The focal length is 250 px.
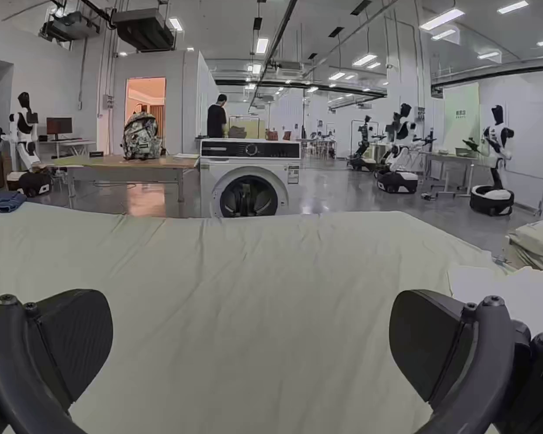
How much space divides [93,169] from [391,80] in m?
7.132

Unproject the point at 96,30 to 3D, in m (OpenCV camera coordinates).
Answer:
(-4.101, -4.191, 3.623)

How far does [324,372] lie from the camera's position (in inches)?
12.61

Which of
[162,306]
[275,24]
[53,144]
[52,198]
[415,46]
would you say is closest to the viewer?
[162,306]

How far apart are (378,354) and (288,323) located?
16.2 cm

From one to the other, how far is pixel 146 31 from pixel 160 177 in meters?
5.008

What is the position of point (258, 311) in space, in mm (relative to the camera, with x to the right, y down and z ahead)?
(-21, 177, 448)

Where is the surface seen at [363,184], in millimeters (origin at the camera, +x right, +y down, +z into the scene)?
(1856, -599, 4788)

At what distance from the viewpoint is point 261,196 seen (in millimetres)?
1791

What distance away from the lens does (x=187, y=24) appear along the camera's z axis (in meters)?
6.238

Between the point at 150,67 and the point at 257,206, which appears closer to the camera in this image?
the point at 257,206

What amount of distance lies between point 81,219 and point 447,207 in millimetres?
4155

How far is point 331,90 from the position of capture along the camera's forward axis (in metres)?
6.863

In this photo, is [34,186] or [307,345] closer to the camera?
[307,345]

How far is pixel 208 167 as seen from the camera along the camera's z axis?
1.362 metres

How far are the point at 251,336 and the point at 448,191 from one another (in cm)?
506.3

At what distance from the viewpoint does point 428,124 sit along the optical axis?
557.7 centimetres

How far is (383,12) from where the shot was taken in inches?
171.38

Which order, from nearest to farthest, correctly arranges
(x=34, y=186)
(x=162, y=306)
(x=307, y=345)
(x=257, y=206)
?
(x=307, y=345)
(x=162, y=306)
(x=257, y=206)
(x=34, y=186)

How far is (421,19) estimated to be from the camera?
460.9 centimetres

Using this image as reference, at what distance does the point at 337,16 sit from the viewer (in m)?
6.329

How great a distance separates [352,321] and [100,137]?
21.371ft

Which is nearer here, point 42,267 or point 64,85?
point 42,267
